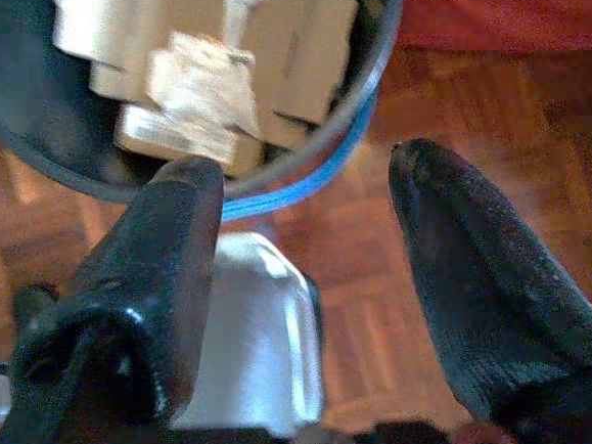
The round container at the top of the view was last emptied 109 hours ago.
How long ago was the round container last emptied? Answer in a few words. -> 109 hours ago
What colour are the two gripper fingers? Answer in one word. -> Black
From the camera, how far is the surface at (1, 243)? -> I'd say 579 millimeters.
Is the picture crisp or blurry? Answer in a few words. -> Rather blurry and grainy
Need depth of the surface at (525, 30) from the camera. -> 450 millimeters.
ok so the cardboard located at (197, 76) and the bin located at (329, 130), which one is further away from the camera in this shot -> The farther one is the cardboard.
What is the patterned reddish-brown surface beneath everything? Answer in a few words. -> A wooden parquet floor
the surface at (57, 258) or the surface at (508, 9) nearer to camera -> The surface at (508, 9) is nearer the lens.
